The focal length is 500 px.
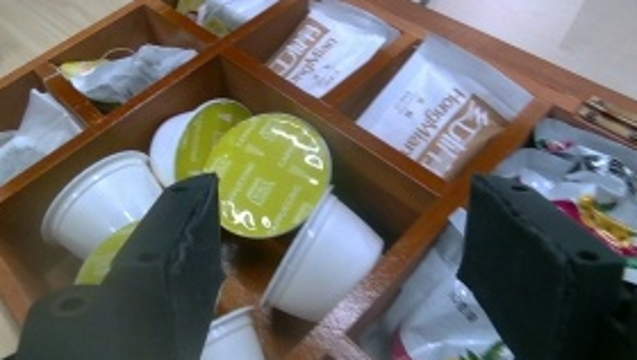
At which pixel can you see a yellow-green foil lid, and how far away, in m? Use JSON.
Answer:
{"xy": [290, 210], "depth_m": 0.187}

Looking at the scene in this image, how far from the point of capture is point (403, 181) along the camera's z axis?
179 mm

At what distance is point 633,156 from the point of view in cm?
17.7

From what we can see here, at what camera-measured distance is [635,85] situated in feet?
0.805

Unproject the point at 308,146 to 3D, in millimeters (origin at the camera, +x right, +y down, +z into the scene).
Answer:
(-4, -13, 197)

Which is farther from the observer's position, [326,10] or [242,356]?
[326,10]

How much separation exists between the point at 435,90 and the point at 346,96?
1.49 inches

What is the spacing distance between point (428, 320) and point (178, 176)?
0.353 feet

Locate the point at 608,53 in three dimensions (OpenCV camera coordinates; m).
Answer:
(0.154, -0.067, 0.267)

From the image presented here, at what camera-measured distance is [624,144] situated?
178 mm

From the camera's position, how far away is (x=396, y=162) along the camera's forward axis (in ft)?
0.590

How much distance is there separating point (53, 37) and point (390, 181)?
274 mm

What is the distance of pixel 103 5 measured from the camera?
1.143 ft

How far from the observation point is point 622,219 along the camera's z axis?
6.76 inches

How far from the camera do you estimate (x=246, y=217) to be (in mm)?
191

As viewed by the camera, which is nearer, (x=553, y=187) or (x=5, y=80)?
(x=553, y=187)

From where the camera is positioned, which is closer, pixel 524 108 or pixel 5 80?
pixel 524 108

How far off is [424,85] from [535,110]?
4.4 centimetres
